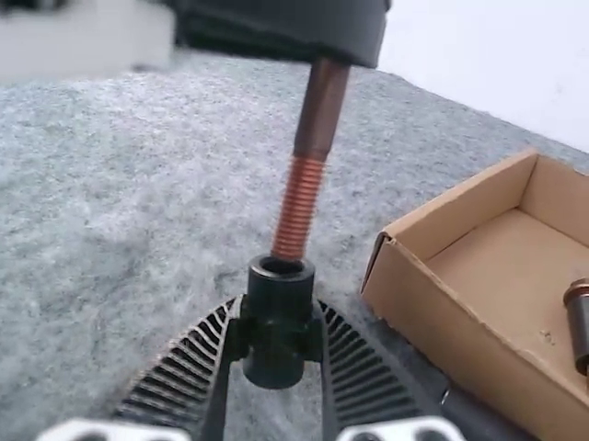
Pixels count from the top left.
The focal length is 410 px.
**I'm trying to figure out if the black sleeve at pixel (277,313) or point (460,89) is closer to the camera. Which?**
the black sleeve at pixel (277,313)

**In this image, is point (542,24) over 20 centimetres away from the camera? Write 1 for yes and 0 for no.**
1

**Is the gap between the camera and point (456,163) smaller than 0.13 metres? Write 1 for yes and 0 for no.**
0

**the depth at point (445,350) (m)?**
around 0.158 metres

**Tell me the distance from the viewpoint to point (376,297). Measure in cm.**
around 18.0 centimetres

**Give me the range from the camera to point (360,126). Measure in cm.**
around 35.8 centimetres

